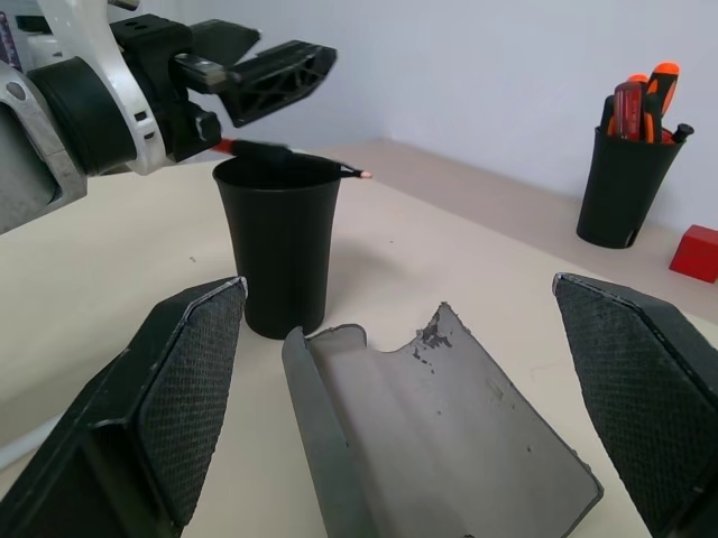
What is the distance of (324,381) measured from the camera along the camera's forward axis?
258 mm

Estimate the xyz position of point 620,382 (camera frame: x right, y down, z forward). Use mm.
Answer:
(45, 20, 75)

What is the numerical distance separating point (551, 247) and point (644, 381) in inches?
16.66

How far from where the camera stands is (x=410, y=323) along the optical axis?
32.5cm

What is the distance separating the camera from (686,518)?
6.1 cm

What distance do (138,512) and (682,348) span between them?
0.081 m

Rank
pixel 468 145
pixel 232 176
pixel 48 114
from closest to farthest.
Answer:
pixel 48 114, pixel 232 176, pixel 468 145

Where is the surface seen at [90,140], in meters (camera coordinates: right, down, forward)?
(-0.108, -0.052, 0.179)

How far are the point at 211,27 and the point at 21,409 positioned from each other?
233 millimetres

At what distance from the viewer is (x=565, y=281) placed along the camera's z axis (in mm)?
96

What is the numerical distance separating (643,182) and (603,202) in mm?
40

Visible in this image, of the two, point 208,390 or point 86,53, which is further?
point 86,53

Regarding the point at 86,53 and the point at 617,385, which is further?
the point at 86,53

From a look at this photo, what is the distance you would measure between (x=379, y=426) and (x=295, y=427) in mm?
46

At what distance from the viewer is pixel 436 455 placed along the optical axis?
0.224 meters

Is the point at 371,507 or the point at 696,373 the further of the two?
the point at 371,507

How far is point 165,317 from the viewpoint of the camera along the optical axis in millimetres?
70

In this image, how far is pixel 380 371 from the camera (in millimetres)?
273

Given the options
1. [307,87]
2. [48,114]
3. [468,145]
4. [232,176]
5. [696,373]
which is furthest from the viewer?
[468,145]

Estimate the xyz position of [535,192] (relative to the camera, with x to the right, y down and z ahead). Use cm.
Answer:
(24.9, -10.5, 60.8)

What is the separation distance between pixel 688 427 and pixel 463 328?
20.9 cm

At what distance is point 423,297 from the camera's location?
35.5 cm

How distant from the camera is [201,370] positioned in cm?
7.4
